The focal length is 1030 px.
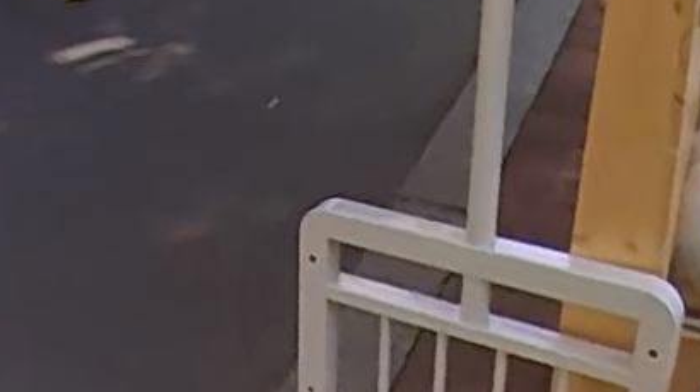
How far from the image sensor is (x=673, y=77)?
30.78 inches

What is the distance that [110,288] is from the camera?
189.6 cm

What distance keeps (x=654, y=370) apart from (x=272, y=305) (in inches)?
40.67

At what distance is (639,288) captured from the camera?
2.788 feet

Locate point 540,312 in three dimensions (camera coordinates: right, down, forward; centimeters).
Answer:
(16.7, 10.2, 91.4)

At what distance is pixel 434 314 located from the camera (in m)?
0.946

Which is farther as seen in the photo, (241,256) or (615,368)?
(241,256)

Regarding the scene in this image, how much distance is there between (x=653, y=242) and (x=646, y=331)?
0.075m

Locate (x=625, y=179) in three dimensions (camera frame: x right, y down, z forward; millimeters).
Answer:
(222, -13, 833)

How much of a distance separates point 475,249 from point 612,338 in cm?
13.7

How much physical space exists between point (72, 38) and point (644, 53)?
198.1 cm

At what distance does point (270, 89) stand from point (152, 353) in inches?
23.86

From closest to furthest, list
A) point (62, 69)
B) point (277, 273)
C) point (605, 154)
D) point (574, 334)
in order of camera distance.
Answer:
point (605, 154) → point (574, 334) → point (277, 273) → point (62, 69)

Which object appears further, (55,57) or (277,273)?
(55,57)

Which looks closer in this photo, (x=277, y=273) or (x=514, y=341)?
(x=514, y=341)

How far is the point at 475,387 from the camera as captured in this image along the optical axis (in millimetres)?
1327

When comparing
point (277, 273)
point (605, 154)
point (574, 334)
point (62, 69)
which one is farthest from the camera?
point (62, 69)

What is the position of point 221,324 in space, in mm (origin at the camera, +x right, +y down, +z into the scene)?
(-234, 232, 1866)

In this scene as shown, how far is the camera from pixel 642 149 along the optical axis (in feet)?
2.686

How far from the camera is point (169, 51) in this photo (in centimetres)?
237.6

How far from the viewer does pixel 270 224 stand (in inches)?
69.59

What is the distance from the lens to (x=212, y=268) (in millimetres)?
1833

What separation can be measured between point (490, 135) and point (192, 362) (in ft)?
3.807
